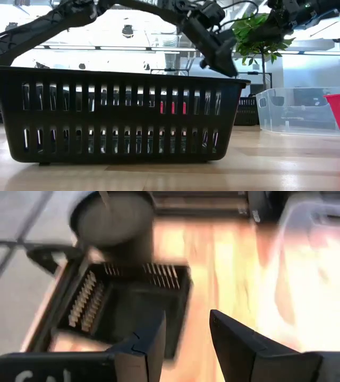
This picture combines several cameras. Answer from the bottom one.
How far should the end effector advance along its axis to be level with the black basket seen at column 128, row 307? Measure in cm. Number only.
13.8
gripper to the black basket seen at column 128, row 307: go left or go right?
left
